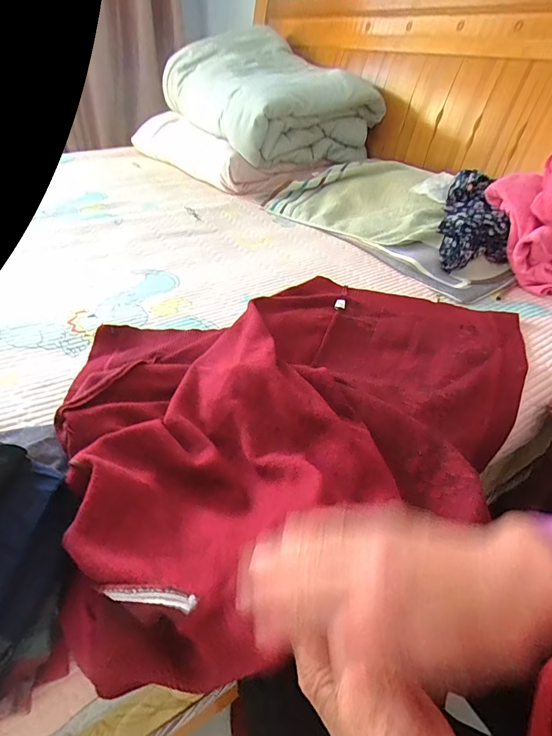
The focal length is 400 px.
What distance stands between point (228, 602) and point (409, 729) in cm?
12.3

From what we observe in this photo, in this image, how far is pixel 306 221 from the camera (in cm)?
99.3

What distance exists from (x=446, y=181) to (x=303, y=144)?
43.4 centimetres

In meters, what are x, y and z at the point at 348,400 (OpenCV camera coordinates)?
(0.081, 0.037, 0.457)

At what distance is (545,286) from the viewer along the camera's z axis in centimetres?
74.6

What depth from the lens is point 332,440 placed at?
0.399 meters

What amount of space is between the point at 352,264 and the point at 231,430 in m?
0.526

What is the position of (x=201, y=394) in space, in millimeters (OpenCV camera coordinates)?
(-85, 31, 461)

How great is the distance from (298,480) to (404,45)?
145.6cm

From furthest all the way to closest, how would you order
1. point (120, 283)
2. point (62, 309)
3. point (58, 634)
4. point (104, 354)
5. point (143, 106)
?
point (143, 106)
point (120, 283)
point (62, 309)
point (104, 354)
point (58, 634)

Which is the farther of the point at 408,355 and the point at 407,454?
the point at 408,355

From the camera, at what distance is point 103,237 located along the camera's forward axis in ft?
2.966

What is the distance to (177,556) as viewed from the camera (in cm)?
30.7

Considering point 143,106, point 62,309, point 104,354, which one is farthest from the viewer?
point 143,106

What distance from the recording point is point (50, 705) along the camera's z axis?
29.2 cm

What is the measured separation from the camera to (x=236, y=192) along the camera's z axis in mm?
1129

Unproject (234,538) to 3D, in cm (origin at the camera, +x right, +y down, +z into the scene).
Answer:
(-3.3, 13.3, 31.5)

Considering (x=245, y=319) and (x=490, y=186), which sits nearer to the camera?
(x=245, y=319)

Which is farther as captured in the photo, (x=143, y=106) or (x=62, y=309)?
(x=143, y=106)

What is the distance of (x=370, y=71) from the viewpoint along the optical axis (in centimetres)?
131.1

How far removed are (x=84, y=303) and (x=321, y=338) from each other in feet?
1.344

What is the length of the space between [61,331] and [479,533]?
0.614 meters

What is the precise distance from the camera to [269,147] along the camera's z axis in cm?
109.2
